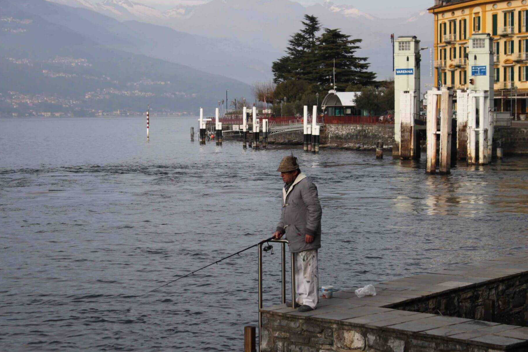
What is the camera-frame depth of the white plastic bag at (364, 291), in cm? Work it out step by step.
Edges: (354, 292), (375, 289)
Physical size across the line of sight: about 29.1 cm
Size in the image = sqrt((375 - 354)^2 + (292 - 289)^2) = 21 px
Focal length: about 800 px
Depth = focal length * physical size / size in the image = 800 * 29.1 / 21 = 1108.6 cm
